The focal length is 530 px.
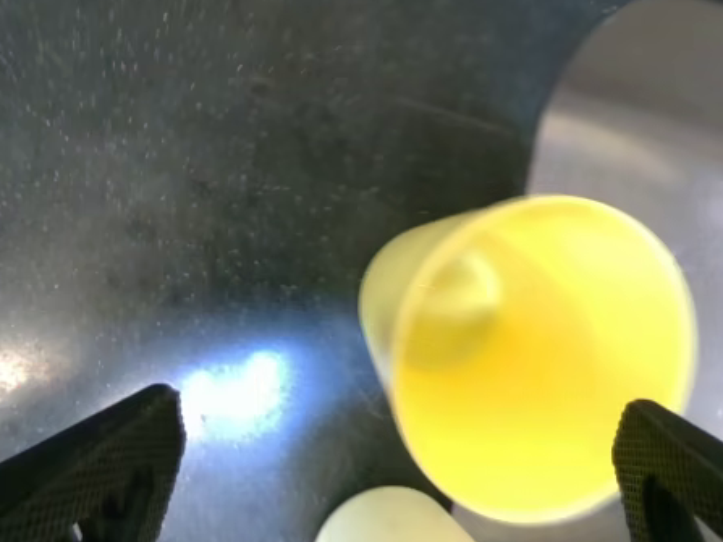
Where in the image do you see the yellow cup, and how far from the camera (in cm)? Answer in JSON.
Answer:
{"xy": [537, 355], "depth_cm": 16.8}

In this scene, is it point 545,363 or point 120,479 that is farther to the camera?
point 545,363

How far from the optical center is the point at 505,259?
0.597 ft

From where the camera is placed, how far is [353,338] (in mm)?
189

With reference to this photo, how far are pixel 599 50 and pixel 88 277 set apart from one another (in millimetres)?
201

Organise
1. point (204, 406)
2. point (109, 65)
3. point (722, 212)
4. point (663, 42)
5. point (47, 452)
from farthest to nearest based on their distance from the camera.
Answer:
1. point (722, 212)
2. point (663, 42)
3. point (204, 406)
4. point (109, 65)
5. point (47, 452)

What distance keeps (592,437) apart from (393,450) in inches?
3.21

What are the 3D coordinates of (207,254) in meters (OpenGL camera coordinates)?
(-0.050, 0.005, -0.172)

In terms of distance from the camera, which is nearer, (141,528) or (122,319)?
(141,528)

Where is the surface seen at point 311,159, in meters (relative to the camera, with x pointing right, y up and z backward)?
(-0.017, 0.038, -0.177)

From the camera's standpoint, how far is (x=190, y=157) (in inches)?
6.56

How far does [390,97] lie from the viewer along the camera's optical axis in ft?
0.593

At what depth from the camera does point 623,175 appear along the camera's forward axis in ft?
0.714

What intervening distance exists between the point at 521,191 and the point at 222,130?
0.111 m

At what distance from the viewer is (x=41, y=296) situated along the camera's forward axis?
16.1 centimetres

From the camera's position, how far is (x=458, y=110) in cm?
18.8

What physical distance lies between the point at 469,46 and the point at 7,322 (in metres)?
0.176

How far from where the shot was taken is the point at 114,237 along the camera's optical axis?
164mm
